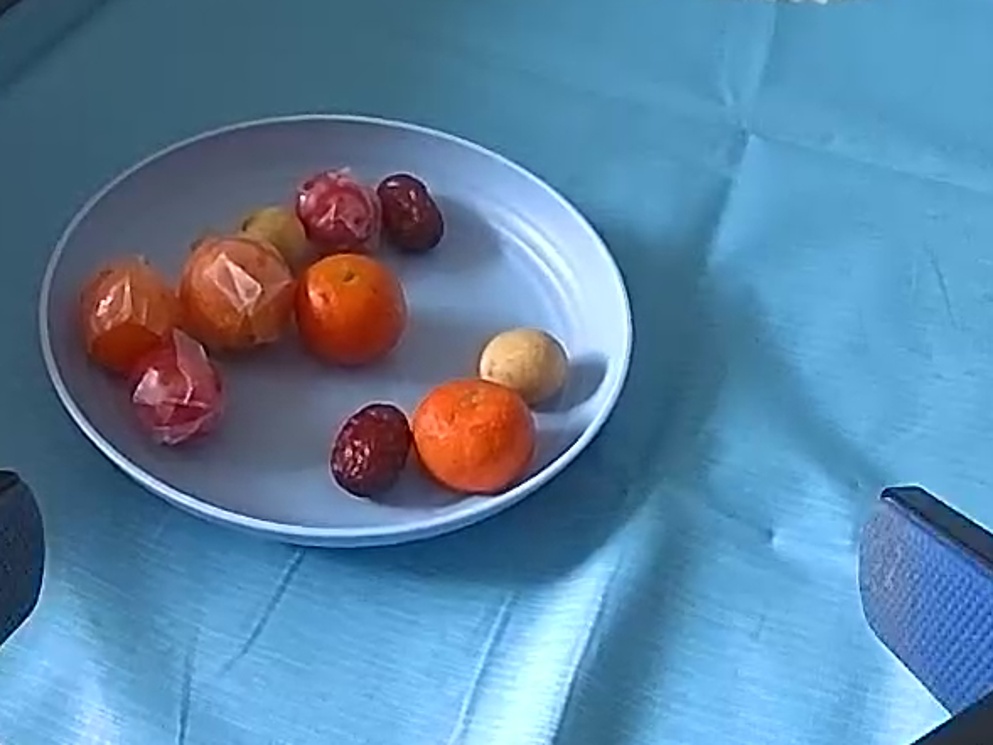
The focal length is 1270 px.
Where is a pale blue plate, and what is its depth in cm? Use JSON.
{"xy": [567, 246], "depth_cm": 44.6}
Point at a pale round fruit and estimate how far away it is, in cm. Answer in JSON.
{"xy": [525, 364], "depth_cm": 39.6}
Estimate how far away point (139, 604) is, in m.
0.338
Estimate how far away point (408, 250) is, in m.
0.456
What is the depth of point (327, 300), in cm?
40.1
